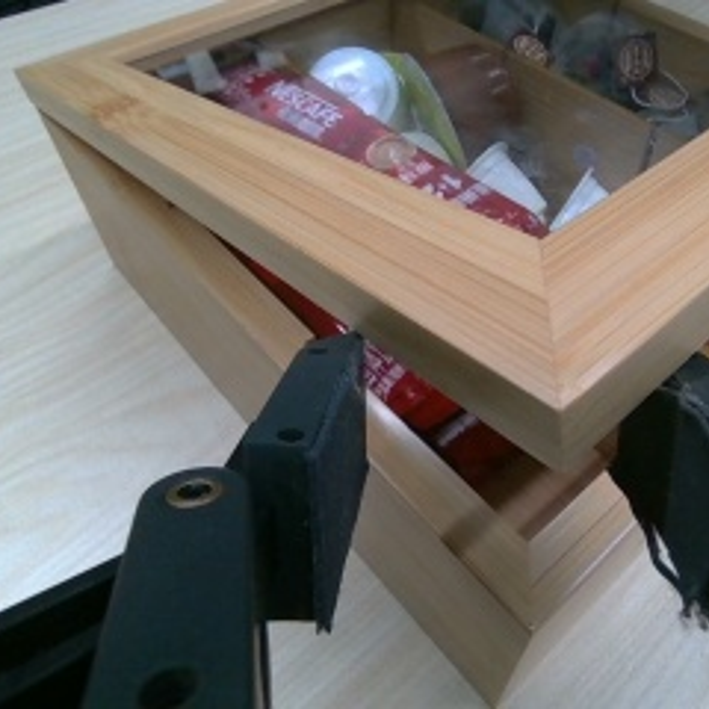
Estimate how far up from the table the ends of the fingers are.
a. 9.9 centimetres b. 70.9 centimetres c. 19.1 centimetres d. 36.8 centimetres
a.
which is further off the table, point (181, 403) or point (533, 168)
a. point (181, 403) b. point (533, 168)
b.
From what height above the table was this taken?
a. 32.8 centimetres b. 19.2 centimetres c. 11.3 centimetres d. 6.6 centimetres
b.
